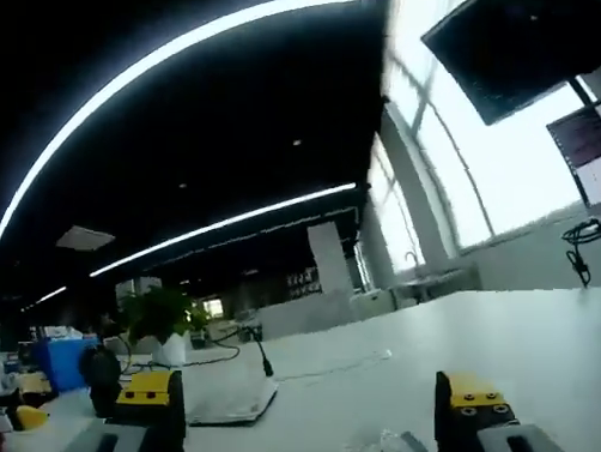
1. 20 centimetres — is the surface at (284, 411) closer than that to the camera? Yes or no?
No
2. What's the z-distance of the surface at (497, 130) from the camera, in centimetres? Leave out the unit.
103.4
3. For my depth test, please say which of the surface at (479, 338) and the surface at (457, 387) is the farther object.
surface at (479, 338)
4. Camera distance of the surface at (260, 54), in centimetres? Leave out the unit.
185.6
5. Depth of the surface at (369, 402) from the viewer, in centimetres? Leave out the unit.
25.2
